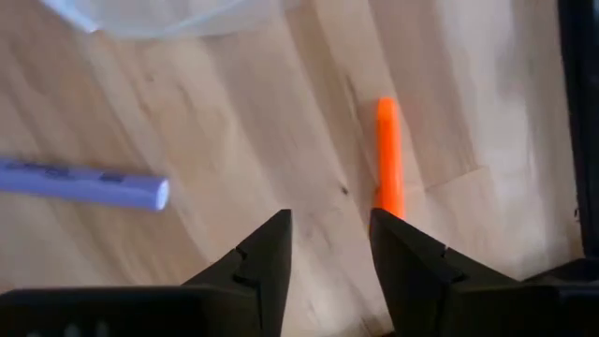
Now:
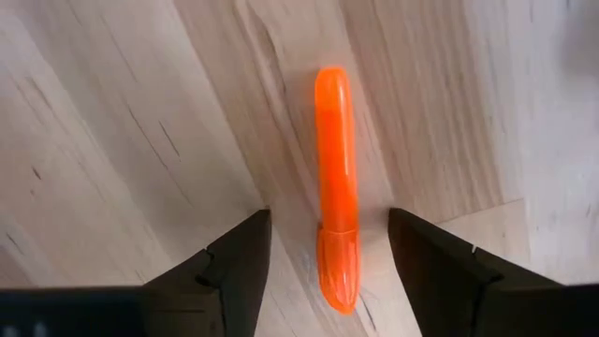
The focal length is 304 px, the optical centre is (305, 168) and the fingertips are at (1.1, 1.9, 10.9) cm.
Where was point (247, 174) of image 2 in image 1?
[337, 162]
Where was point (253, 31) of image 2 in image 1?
[345, 84]
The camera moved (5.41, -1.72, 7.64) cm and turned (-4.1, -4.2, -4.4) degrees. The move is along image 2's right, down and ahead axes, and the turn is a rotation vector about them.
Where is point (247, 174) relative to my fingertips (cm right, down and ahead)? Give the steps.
In image 1: (337, 162)
Lens distortion: small
Without the rotation = (337, 162) rotated by (4.1, 4.2, 4.4) degrees = (361, 143)
Shift in x = 361 - 247 = 114 px
Pixels from centre = 361 - 305 = 56 px
Depth = (focal length * move right - pixels from centre * move ahead) / shift = (304 * 5.41 - 56 * 7.64) / 114 = (1644.64 - 427.84) / 114 = 1216.8 / 114 = 10.7 cm
Right of the camera = (x - centre x) * depth / focal length = (247 - 305) * 10.7 / 304 = -2.0 cm
Down from the camera = (y - centre y) * depth / focal length = (174 - 168) * 10.7 / 304 = 0.2 cm
From the fingertips = (right, down, depth) - fingertips = (-2.0, 0.2, 10.7) - (1.1, 1.9, 10.9) = (-3.1, -1.7, -0.2) cm
If I closed now, would that point be between the fingertips? maybe
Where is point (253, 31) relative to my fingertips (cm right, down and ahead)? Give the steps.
In image 1: (345, 84)
Lens distortion: small
Without the rotation = (345, 84) rotated by (4.1, 4.2, 4.4) degrees = (377, 63)
Shift in x = 377 - 253 = 124 px
Pixels from centre = 377 - 305 = 72 px
Depth = (focal length * move right - pixels from centre * move ahead) / shift = (304 * 5.41 - 72 * 7.64) / 124 = (1644.64 - 550.08) / 124 = 1094.56 / 124 = 8.8 cm
Right of the camera = (x - centre x) * depth / focal length = (253 - 305) * 8.8 / 304 = -1.5 cm
Down from the camera = (y - centre y) * depth / focal length = (31 - 168) * 8.8 / 304 = -4.0 cm
From the fingertips = (right, down, depth) - fingertips = (-1.5, -4.0, 8.8) - (1.1, 1.9, 10.9) = (-2.6, -5.9, -2.1) cm
If I closed now, would that point be between the fingertips? no
